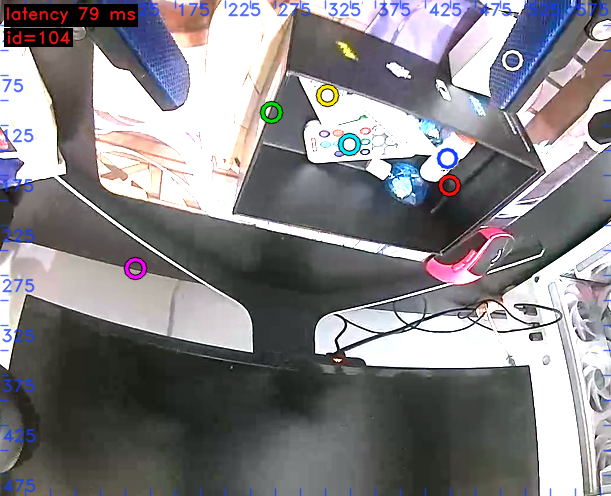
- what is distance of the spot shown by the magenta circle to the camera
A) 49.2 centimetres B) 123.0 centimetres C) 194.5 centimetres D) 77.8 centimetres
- A) 49.2 centimetres
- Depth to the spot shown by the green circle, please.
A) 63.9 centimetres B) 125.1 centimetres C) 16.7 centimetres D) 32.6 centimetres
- C) 16.7 centimetres
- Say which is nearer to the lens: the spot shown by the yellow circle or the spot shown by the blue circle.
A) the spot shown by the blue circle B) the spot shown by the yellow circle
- B) the spot shown by the yellow circle
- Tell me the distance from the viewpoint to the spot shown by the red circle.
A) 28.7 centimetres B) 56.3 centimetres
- A) 28.7 centimetres
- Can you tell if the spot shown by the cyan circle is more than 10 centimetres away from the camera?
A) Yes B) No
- A) Yes
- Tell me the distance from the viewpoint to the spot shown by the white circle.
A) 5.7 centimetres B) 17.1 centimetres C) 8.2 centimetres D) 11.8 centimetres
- C) 8.2 centimetres
